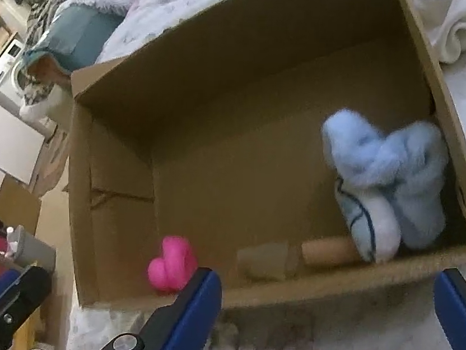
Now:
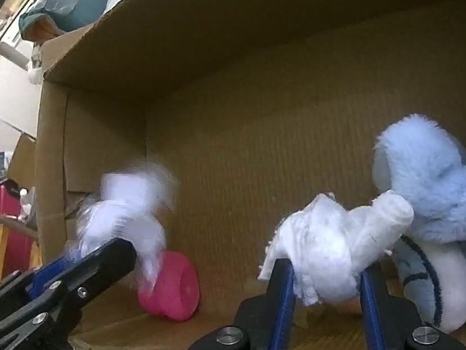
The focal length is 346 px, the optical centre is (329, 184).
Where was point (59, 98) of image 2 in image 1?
[86, 117]
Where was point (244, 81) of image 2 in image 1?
[232, 106]
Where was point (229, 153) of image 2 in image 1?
[222, 160]
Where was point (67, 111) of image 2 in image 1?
[92, 127]
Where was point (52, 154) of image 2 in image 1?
[81, 159]
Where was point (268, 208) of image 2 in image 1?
[252, 196]
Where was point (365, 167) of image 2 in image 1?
[322, 159]
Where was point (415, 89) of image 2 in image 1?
[354, 102]
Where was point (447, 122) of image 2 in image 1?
[378, 122]
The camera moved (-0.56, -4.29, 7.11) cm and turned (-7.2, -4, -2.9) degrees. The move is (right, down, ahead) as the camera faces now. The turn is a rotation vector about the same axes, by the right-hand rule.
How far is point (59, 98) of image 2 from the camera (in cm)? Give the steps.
Same point in image 1: (86, 117)
Lens distortion: too large to triangulate
Estimated depth: about 18.4 cm
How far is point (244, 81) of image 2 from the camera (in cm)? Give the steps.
Same point in image 1: (232, 106)
Lens distortion: too large to triangulate
Estimated depth: about 22.4 cm
